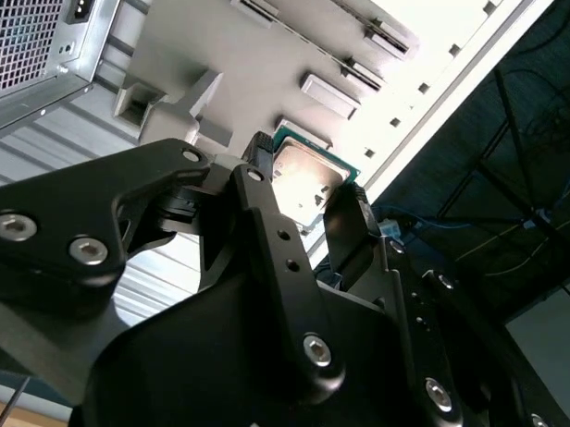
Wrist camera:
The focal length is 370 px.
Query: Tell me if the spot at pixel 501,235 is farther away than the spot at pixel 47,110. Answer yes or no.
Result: Yes.
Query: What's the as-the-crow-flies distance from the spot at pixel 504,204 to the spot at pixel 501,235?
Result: 17cm.
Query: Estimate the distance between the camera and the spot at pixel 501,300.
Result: 165cm.
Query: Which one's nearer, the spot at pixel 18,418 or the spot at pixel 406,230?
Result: The spot at pixel 18,418.
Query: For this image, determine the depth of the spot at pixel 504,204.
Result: 134cm.
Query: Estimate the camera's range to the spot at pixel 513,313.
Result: 126cm.
